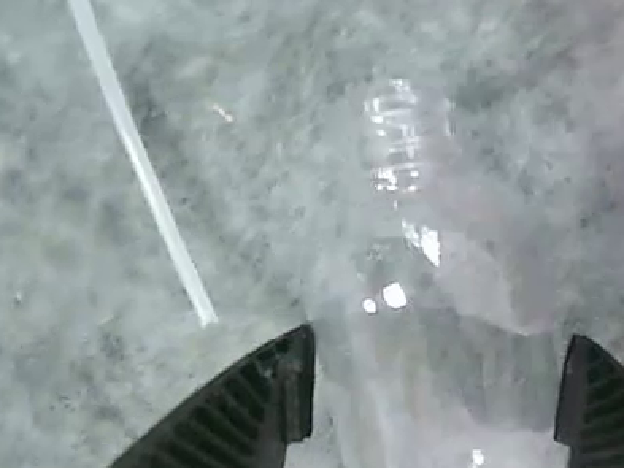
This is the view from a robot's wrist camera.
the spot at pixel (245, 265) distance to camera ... 15 centimeters
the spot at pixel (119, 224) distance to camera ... 15 centimeters
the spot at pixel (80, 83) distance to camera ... 14 centimeters
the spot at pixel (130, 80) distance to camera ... 14 centimeters
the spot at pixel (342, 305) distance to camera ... 15 centimeters
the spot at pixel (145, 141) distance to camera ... 14 centimeters
